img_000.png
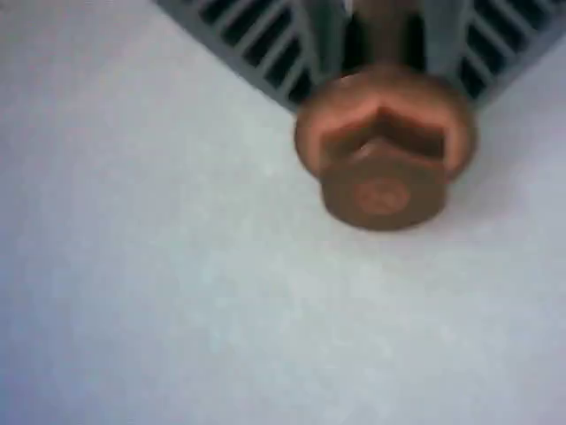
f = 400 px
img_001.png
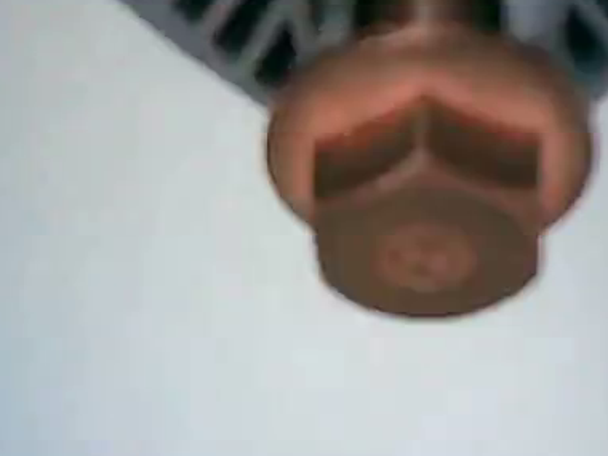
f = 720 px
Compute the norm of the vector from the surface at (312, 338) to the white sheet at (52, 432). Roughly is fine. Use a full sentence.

Between the surface at (312, 338) and the white sheet at (52, 432), the distance is 12 cm.

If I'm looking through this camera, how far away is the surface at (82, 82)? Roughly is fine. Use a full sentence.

Relative to the camera, the surface at (82, 82) sits at a depth of 31 cm.

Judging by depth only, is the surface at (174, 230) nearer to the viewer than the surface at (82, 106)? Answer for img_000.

no

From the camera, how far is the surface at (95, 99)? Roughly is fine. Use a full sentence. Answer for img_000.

Relative to the camera, the surface at (95, 99) sits at a depth of 12 cm.

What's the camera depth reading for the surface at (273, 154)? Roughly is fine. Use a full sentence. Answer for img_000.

From the look of it, the surface at (273, 154) is 14 cm from the camera.

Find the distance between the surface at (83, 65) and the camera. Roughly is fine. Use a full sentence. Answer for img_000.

The distance between the camera and the surface at (83, 65) comes out to 11 cm.

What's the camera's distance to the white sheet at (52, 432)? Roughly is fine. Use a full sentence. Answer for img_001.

Looking through the camera, the white sheet at (52, 432) is about 30 cm away.

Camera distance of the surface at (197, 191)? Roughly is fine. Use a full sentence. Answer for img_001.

The distance between the lens and the surface at (197, 191) is 30 cm.

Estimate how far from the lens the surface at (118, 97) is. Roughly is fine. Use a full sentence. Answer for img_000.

The scene depth at the surface at (118, 97) is 12 cm.

